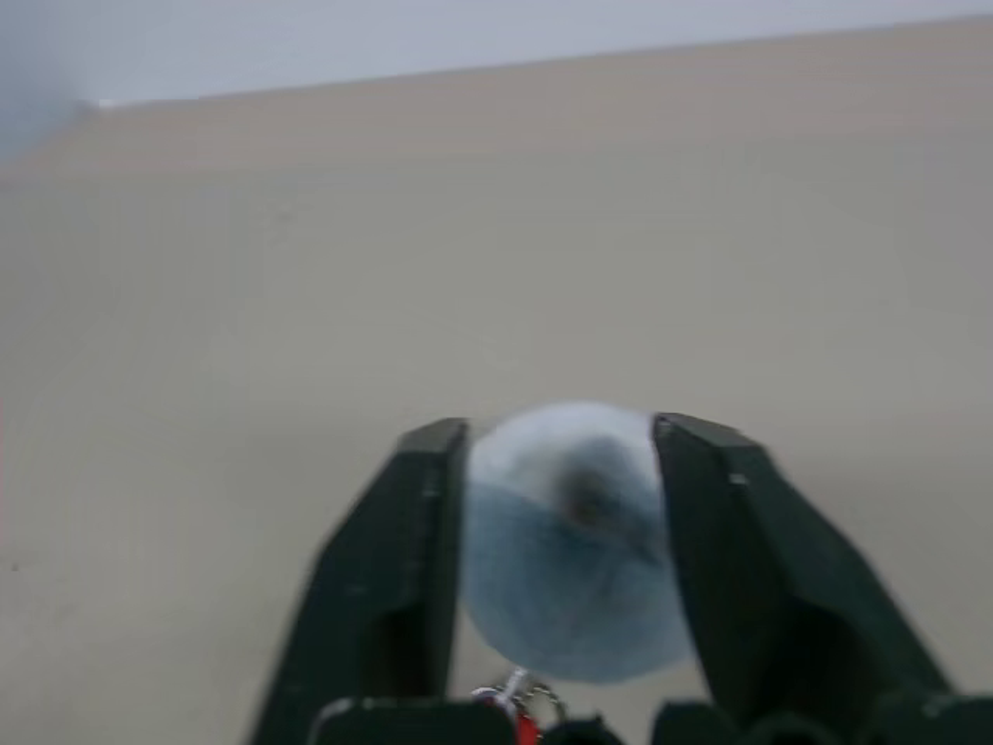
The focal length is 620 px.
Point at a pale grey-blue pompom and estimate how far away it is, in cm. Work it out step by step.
Position in the image: (567, 536)
Endpoints: (539, 408), (587, 680)
Size in the image = √((587 - 539)² + (680 - 408)²) = 276 px
Actual size ≈ 4.5 cm
Depth = focal length · actual size / size in the image = 620 · 4.5 / 276 = 10.1 cm
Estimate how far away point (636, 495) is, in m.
0.10
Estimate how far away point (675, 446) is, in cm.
9.1
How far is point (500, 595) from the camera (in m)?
0.10
